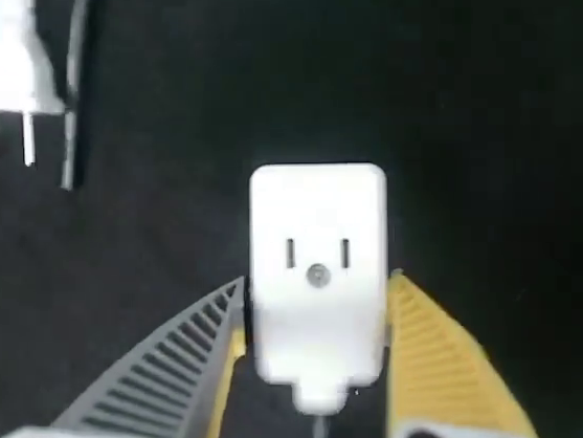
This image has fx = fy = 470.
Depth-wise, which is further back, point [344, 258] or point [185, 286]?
Point [185, 286].
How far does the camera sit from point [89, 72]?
13.9 centimetres.
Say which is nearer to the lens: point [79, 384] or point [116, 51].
Point [116, 51].
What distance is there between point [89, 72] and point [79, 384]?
10.7 centimetres.
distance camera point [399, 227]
14.6 centimetres.
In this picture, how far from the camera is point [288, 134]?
14.1 centimetres.
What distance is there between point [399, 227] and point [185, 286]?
7.1 centimetres.
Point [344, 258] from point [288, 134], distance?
4.6 centimetres.
